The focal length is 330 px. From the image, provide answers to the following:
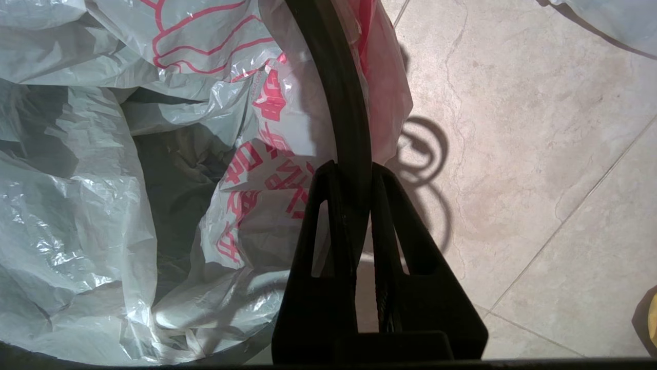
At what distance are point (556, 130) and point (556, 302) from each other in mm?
238

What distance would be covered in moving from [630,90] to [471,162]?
0.570 ft

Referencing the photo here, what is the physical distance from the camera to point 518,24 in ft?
1.112

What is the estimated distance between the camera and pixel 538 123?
37.0cm

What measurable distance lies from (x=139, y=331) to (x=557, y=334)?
528 mm

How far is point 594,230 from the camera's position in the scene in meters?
0.408

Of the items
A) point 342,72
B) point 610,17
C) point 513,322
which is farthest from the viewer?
point 513,322

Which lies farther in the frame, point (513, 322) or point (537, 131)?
point (513, 322)

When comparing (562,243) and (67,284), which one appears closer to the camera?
(67,284)

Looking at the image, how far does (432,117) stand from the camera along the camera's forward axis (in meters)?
0.377

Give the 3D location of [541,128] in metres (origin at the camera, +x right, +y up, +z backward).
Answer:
(0.235, 0.062, -0.371)

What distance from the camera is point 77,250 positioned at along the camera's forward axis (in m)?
0.156

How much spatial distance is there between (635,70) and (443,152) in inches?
8.12

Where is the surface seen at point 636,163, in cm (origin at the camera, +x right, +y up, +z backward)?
(34.6, 2.3, -37.7)

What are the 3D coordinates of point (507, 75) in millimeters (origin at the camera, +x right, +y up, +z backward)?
(188, 115, -356)

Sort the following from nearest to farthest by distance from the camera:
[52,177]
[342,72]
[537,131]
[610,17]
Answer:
[342,72] < [52,177] < [610,17] < [537,131]

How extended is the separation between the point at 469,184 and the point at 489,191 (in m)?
0.027

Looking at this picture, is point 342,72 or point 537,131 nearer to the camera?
point 342,72

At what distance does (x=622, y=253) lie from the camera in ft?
1.359

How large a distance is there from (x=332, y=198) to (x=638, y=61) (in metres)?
0.414

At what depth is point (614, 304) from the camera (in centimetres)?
43.8

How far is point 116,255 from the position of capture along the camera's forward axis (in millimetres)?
157

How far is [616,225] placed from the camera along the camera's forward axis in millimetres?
403
